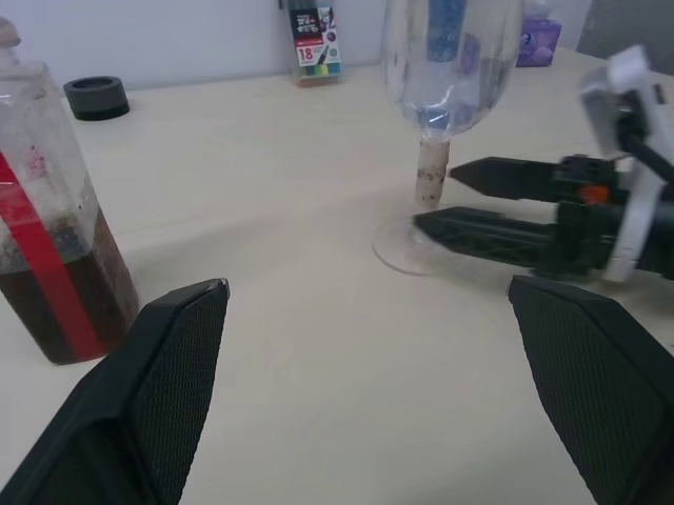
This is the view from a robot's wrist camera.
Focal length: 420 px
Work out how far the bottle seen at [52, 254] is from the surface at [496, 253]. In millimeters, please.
247 mm.
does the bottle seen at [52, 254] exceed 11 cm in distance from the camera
Yep.
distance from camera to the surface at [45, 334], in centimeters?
23 cm.
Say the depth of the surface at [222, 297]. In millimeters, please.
100 mm.
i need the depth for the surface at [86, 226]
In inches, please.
8 in.
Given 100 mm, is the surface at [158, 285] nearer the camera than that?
Nope.
